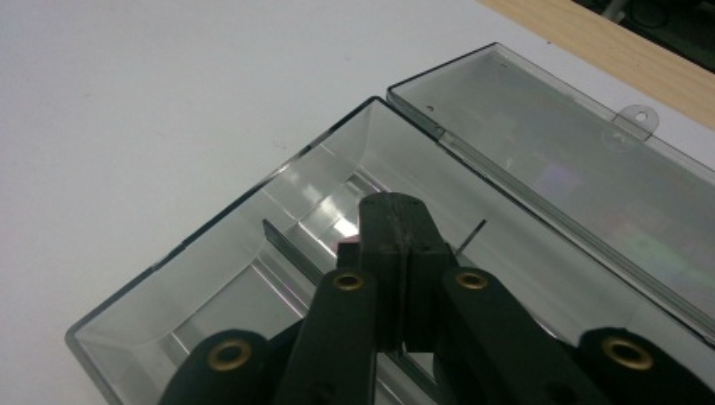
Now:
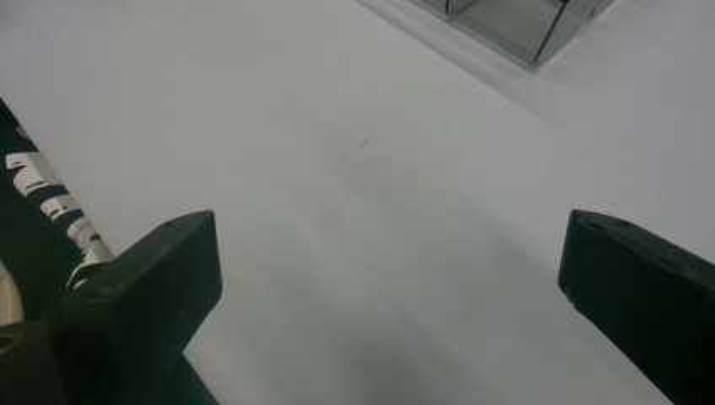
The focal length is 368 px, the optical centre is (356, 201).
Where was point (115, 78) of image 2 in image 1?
out of view
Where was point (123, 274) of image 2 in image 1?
on the gripper
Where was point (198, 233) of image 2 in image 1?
on the gripper
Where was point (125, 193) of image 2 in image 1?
out of view
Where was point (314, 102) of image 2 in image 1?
out of view
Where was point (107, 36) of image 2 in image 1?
out of view
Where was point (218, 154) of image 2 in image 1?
out of view
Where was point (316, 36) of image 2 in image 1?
out of view
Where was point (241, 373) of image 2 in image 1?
out of view
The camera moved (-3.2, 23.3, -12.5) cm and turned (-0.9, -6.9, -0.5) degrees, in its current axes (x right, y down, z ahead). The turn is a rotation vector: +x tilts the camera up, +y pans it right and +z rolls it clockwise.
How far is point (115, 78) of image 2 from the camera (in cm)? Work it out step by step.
Same point in image 1: out of view, so can't triangulate
Estimated depth: about 21.1 cm
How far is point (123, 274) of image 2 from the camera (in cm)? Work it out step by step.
Same point in image 1: it moves with the camera, so can't triangulate
Estimated depth: about 6.4 cm
